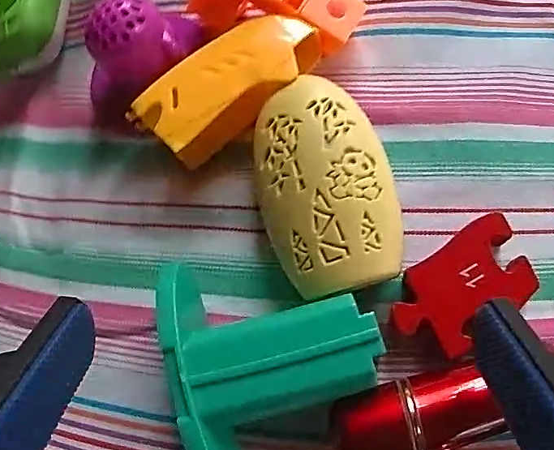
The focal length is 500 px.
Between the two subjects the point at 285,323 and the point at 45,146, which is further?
the point at 45,146

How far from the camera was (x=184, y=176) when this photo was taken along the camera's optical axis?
18.3cm

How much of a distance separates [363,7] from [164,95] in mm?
80

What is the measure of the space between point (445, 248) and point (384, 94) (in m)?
0.065

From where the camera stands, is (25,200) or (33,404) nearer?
(33,404)

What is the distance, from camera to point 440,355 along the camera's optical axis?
154mm

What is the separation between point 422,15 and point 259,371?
0.480 feet

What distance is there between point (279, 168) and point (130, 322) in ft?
0.260

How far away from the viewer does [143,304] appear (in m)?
0.175

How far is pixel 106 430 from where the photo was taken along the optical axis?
167mm

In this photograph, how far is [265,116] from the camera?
0.160 meters

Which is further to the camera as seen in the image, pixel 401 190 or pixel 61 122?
pixel 61 122

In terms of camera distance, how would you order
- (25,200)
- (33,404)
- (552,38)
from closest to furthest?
(33,404)
(552,38)
(25,200)

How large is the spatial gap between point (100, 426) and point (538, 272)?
0.165 meters

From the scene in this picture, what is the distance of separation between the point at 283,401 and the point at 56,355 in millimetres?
63

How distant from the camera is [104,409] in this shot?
0.169 meters

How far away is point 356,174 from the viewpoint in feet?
0.483

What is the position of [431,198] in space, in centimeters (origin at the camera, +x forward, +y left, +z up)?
(16.6, -5.3, 0.8)

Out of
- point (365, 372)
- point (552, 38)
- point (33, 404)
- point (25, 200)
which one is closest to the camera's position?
point (33, 404)

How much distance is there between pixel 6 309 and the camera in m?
0.184

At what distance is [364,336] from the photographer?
5.04 inches

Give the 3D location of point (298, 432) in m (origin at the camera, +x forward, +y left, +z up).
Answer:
(0.157, -0.007, -0.070)

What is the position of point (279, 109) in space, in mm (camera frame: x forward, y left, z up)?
(157, -1, 37)
